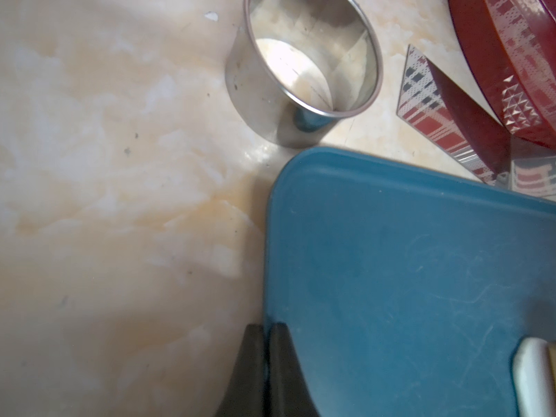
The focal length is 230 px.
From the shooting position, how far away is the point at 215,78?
0.383 feet

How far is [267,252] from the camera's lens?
10.7cm

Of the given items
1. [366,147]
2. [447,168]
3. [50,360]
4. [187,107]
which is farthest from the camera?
[447,168]

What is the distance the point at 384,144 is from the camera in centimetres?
16.2

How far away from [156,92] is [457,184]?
0.620 ft

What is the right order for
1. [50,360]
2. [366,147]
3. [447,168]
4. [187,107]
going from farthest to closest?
1. [447,168]
2. [366,147]
3. [187,107]
4. [50,360]

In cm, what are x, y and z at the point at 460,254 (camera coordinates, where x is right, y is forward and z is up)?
(11.9, 16.2, -2.8)

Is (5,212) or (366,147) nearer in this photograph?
(5,212)

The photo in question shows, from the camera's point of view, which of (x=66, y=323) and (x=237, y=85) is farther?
(x=237, y=85)

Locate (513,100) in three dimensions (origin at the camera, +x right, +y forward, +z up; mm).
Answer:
(205, 217, 89)

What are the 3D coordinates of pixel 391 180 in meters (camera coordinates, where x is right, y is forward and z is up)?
(0.068, 0.146, 0.016)

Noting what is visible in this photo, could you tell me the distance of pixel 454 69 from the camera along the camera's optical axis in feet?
0.73

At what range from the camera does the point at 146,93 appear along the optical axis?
101mm

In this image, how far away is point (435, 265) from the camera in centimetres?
15.0

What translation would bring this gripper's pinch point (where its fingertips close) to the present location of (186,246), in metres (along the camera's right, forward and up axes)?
(-0.033, 0.001, 0.034)

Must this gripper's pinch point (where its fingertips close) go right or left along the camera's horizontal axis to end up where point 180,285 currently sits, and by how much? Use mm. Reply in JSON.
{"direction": "left", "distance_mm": 34}

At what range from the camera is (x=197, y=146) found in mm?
107

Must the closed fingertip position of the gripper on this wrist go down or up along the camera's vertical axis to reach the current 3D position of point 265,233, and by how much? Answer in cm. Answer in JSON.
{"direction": "up", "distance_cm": 3.8}

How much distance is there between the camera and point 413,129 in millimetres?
178

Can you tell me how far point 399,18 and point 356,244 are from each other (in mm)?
191

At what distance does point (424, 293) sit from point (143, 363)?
0.15 m

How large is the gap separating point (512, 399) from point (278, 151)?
0.20m

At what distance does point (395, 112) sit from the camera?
0.570 ft

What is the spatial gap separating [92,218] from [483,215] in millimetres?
238

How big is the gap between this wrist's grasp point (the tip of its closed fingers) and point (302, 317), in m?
0.02

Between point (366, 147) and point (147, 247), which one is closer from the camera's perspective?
point (147, 247)

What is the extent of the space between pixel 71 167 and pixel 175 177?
0.04 meters
